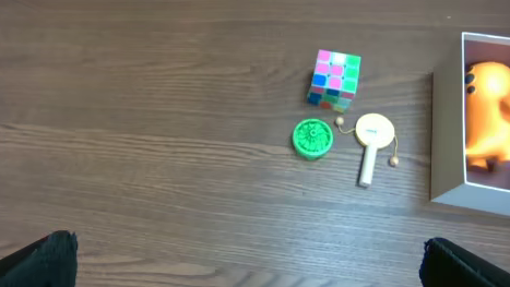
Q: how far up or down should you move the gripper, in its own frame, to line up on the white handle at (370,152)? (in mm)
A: It's 162 mm down.
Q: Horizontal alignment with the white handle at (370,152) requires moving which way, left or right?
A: For the white handle at (370,152), it's right.
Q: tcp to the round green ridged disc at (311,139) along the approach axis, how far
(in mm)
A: I'd say 334 mm.
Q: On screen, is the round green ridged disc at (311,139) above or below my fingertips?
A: In the frame, the round green ridged disc at (311,139) is above the fingertips.
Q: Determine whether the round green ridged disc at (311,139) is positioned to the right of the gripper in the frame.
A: Yep
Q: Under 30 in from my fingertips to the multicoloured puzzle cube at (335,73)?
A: Yep
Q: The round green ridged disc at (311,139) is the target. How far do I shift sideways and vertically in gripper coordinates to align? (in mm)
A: Shift 77 mm right and 146 mm down.
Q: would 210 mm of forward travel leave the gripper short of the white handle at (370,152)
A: Yep
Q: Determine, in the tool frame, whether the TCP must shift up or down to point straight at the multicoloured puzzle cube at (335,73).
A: You'd move down.
